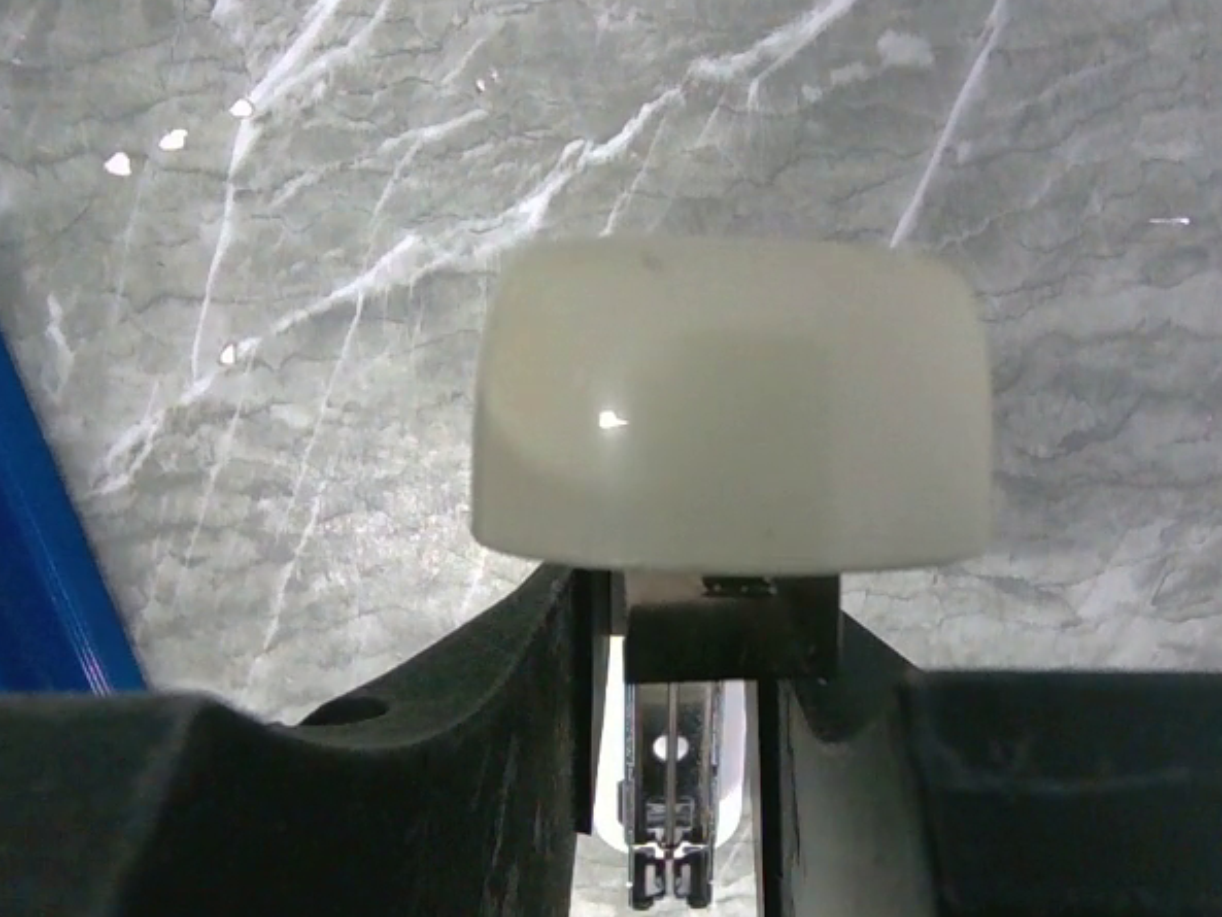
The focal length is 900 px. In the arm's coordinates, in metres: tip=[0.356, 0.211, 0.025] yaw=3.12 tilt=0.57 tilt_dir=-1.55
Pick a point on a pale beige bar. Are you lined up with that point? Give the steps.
Pale beige bar: pixel (734, 402)
Where the gripper would land: (689, 506)
Error right in the image: about 0.009 m
Error up in the image: about 0.040 m
Image right, in the arm's axes = (cos(yaw), sin(yaw)) = (cos(3.12), sin(3.12)) = (-1.000, 0.022)
Image up, in the arm's axes = (-sin(yaw), cos(yaw)) = (-0.022, -1.000)
Move = error right * image right + error up * image up = 0.009 * (-1.000, 0.022) + 0.040 * (-0.022, -1.000) = (-0.010, -0.040) m
New position = tip + move = (0.356, 0.211) + (-0.010, -0.040) = (0.346, 0.171) m
Distance to move = sqrt((-0.010)^2 + (-0.040)^2) = 0.041 m
Lined up (within 0.02 m)? 0.041 >= 0.02, so no
